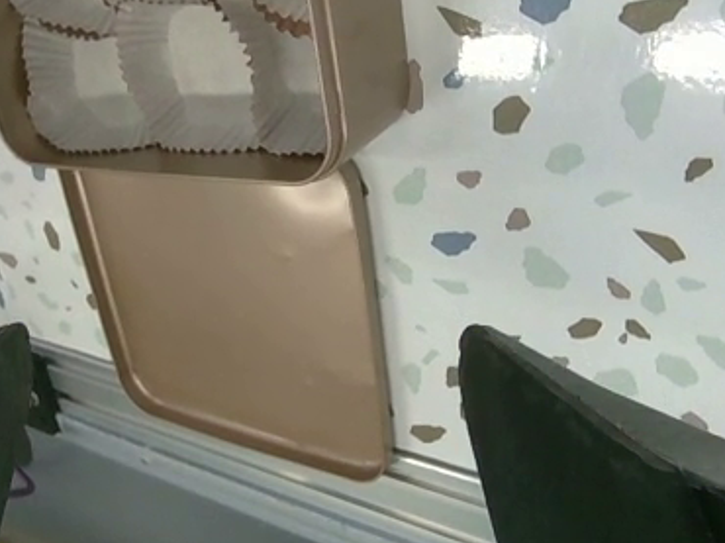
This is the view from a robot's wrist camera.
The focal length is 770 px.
The lid at (232, 287): how far in front of the fingers, along the direction the hand points (m)?
=> 0.163
How far should the hand move laterally to line up with the lid at (232, 287) (m)? Use signs: + is right.
=> -0.008
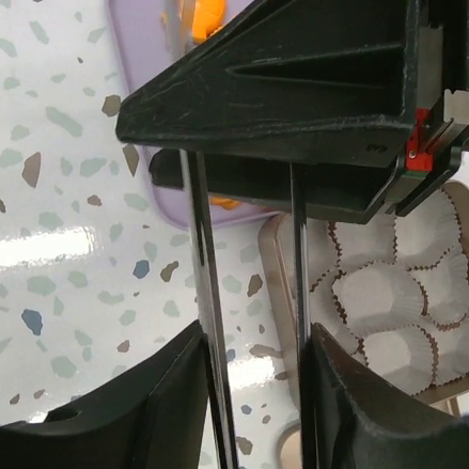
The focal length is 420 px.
The lilac tray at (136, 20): how far in front of the fingers, along the direction the hand points (m)?
=> 0.294
How far should the hand move laterally to line up with the lilac tray (m)? Count right as positive.
=> -0.110
